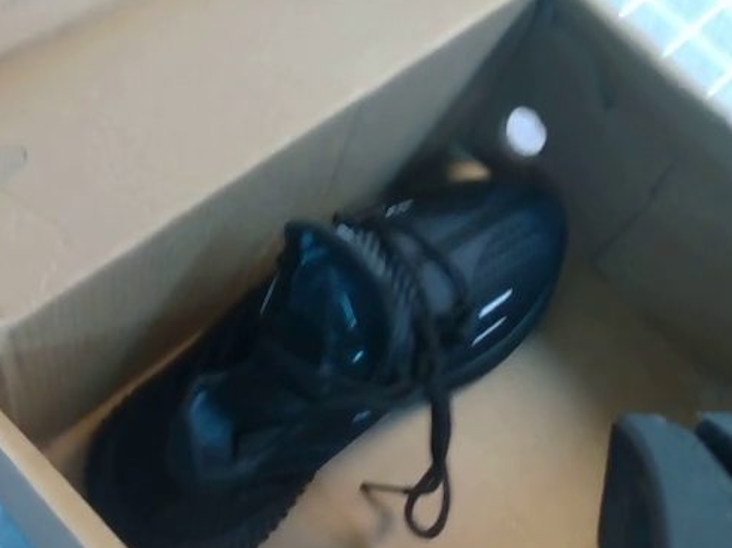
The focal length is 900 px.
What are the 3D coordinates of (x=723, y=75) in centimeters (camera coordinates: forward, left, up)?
(61.3, -23.5, 13.1)

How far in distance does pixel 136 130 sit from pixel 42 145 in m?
0.040

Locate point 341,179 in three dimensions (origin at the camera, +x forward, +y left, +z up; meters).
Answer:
(0.406, 0.011, 0.042)

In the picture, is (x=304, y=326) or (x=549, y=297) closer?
(x=304, y=326)

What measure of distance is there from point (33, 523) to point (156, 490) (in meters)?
0.047

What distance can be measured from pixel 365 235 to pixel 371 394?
0.211 feet

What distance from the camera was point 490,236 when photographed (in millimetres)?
418

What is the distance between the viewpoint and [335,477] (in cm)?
41.4

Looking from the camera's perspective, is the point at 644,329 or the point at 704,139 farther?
the point at 644,329

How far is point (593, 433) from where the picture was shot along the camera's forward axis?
17.89 inches

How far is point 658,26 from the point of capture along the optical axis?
62.2cm

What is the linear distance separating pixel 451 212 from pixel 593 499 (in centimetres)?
15.4

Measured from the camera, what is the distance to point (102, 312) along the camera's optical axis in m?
0.318

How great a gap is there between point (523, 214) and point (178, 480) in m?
0.204

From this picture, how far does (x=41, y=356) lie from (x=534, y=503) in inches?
9.45

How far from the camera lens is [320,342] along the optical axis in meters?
0.349

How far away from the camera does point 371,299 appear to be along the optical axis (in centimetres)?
34.0

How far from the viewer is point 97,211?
317mm

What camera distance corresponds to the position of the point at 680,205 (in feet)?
1.441

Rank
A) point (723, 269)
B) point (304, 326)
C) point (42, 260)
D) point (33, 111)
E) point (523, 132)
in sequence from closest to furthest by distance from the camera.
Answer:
point (42, 260) → point (304, 326) → point (33, 111) → point (723, 269) → point (523, 132)

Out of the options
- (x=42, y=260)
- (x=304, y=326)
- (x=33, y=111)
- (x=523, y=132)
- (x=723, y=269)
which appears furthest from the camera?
(x=523, y=132)

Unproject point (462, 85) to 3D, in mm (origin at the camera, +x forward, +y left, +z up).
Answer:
(437, -46, 90)
